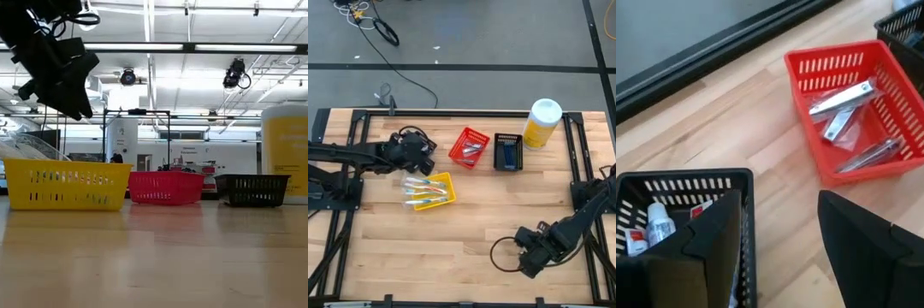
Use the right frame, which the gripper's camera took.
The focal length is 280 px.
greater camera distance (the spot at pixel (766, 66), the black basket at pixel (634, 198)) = the spot at pixel (766, 66)
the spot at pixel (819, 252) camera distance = 245 mm
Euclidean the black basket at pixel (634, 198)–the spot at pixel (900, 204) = 244 mm
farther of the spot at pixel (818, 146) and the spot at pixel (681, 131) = the spot at pixel (681, 131)
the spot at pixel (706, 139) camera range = 301 mm
